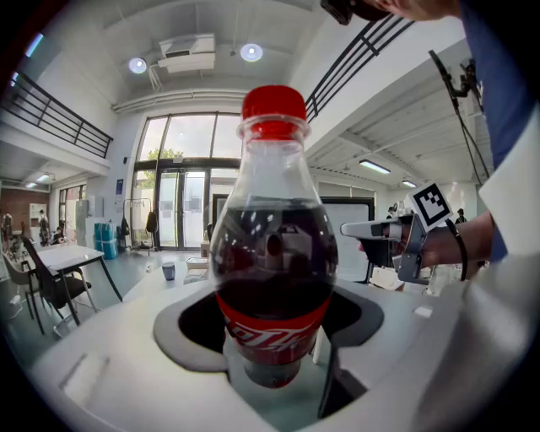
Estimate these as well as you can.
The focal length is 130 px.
Query: Could you check if the spot at pixel (224, 170) is closer to the camera than 600 cm?
Result: Yes.
Query: what is the distance from camera to the spot at pixel (317, 157) minus the distance to the spot at pixel (322, 104)
Use a full sentence.
Result: Relative to the spot at pixel (322, 104), the spot at pixel (317, 157) is further back by 111 cm.
Query: Is it the case that the spot at pixel (182, 220) lies farther from the camera than the spot at pixel (363, 205)?
Result: Yes.
Query: Give me the range from the camera to the spot at pixel (184, 241). Use a full sentence.
Result: Measured from the camera, the spot at pixel (184, 241) is 322 cm away.
Query: Need depth of the spot at pixel (174, 245) from the camera. Use a full sentence.
Result: The camera is separated from the spot at pixel (174, 245) by 316 cm.
Query: Could you work out the distance between the spot at pixel (317, 157) and the spot at pixel (182, 220)? Use a full sentence.
Result: A string stretched from the spot at pixel (317, 157) to the spot at pixel (182, 220) would measure 398 cm.
